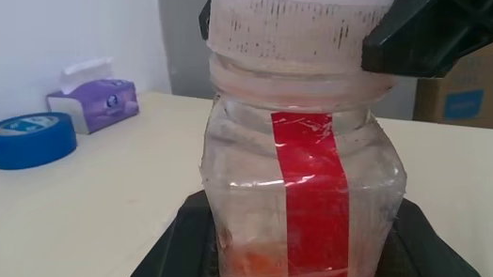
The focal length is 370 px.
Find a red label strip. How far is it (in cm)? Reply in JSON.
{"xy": [314, 176], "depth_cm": 6.1}
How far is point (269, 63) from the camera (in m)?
0.062
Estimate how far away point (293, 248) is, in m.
0.065
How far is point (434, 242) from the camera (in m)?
0.067
